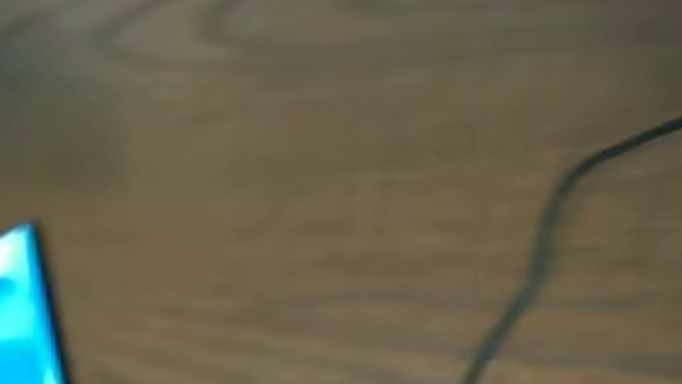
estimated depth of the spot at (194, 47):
53 cm
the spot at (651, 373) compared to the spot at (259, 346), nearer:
The spot at (651, 373)
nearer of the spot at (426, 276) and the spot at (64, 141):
The spot at (426, 276)
